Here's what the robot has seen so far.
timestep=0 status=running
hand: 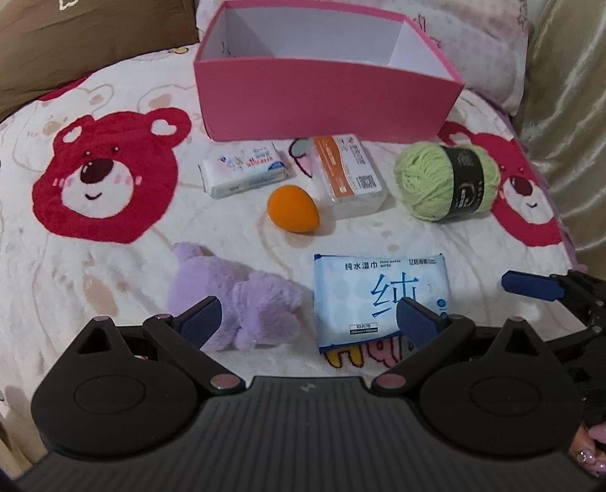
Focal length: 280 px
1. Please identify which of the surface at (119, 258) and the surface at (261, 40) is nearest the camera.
The surface at (119, 258) is the nearer one.
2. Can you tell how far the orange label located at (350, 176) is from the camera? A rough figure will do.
Close to 27 centimeters.
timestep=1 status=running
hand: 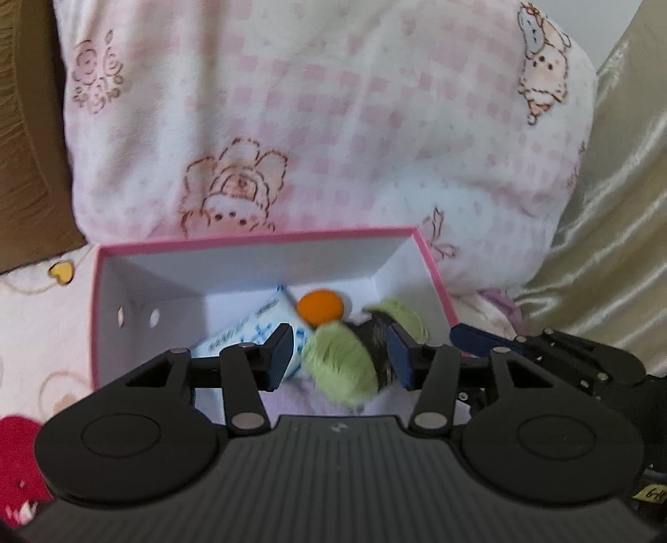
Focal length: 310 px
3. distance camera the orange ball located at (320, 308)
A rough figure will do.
30 centimeters.
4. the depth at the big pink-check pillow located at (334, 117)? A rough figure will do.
Looks like 25 centimeters.
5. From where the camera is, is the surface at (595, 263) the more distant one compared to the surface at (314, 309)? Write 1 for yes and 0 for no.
1
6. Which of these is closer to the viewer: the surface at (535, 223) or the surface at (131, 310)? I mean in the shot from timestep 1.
The nearer one is the surface at (131, 310).
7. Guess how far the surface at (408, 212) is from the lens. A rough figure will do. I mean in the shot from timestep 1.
Estimated at 31 centimeters.
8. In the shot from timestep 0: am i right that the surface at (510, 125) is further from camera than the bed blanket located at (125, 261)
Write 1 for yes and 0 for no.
1
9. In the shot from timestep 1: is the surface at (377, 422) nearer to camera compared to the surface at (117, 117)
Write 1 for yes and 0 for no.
1
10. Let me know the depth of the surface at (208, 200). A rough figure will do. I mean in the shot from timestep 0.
Maybe 27 centimeters.
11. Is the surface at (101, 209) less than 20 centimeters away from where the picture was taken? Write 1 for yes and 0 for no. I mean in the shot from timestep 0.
0
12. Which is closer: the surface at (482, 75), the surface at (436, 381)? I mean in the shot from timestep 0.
Going with the surface at (436, 381).
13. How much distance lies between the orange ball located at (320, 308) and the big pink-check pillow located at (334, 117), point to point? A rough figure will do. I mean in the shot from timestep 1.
18 centimeters
